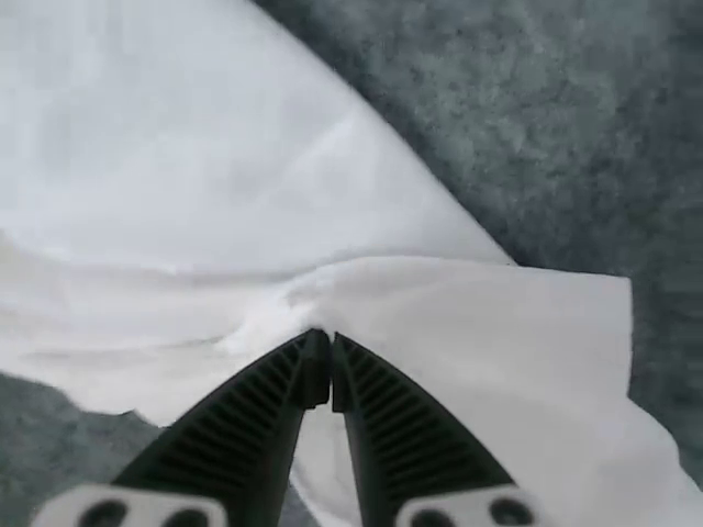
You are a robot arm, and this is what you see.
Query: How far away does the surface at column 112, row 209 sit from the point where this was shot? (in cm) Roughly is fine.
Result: 13 cm
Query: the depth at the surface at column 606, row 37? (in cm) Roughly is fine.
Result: 12 cm
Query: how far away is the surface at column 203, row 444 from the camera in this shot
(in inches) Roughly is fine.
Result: 4 in
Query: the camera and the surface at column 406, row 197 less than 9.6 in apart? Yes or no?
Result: Yes
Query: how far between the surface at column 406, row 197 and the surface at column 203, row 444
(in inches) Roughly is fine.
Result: 3 in
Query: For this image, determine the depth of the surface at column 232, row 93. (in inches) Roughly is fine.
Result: 5 in
